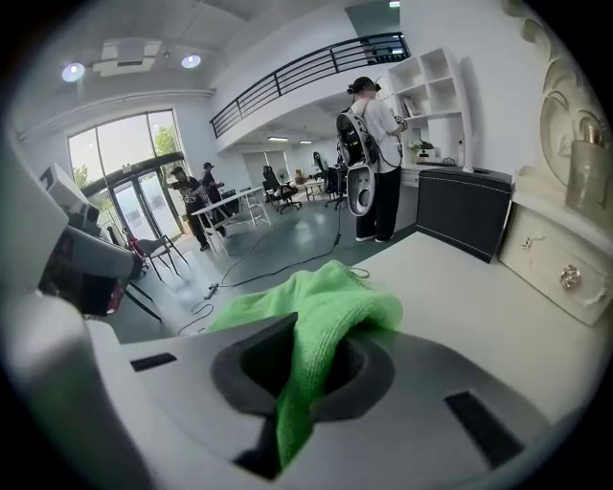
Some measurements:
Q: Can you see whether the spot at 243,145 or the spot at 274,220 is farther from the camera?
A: spot at 243,145
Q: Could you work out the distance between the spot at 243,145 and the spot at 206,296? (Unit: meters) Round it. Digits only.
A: 5.0
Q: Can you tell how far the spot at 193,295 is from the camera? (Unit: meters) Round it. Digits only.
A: 1.4
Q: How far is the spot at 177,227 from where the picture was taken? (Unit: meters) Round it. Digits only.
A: 3.7
